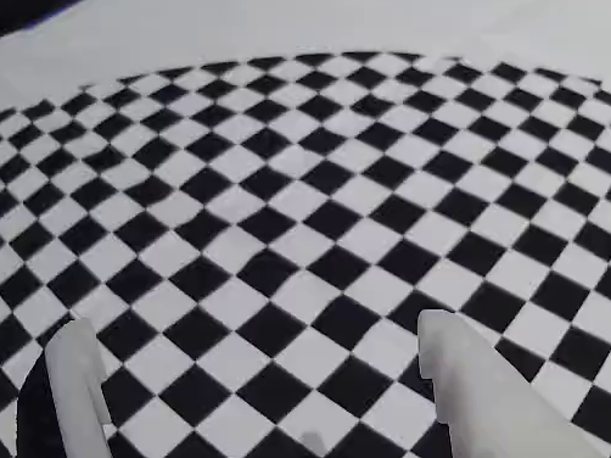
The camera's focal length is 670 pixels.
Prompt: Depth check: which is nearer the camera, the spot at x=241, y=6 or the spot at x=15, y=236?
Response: The spot at x=15, y=236.

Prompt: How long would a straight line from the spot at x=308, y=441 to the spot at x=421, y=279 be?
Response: About 0.084 meters.

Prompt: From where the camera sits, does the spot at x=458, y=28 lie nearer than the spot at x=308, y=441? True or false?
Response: False.

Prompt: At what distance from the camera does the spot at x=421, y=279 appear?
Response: About 0.262 meters.

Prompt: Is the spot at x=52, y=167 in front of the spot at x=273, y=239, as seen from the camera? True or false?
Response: False.

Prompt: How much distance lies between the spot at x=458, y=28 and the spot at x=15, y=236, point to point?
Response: About 0.303 meters.

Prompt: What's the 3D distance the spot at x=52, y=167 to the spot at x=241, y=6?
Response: About 0.200 meters.

